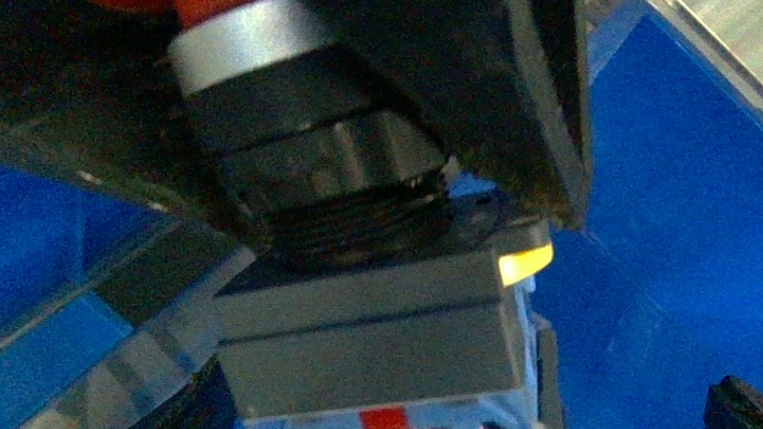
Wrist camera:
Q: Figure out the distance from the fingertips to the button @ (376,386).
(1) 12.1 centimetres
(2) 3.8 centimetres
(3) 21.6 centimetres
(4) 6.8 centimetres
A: 2
